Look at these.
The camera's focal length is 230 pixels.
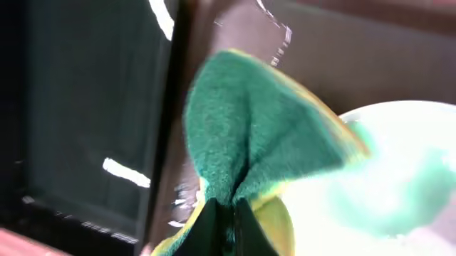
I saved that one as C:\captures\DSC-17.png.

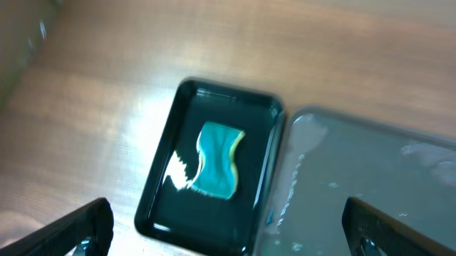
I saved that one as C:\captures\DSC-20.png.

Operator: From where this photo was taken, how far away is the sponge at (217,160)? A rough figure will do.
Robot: 37 cm
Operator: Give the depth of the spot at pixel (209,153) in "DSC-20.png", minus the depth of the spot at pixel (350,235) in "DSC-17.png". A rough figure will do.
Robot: 18 cm
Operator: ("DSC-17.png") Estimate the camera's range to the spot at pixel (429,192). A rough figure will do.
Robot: 18 cm
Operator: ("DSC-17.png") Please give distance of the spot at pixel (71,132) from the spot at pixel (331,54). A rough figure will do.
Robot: 26 cm
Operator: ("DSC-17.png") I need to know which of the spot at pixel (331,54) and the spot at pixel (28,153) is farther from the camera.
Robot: the spot at pixel (28,153)
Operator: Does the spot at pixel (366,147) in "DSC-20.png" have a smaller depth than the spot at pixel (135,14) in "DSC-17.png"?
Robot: no
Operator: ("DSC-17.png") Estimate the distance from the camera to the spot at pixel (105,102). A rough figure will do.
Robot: 22 cm
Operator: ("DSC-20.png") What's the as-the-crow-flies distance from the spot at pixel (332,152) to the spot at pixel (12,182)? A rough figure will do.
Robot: 57 cm
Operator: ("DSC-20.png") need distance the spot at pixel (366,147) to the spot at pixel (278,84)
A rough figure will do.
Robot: 18 cm
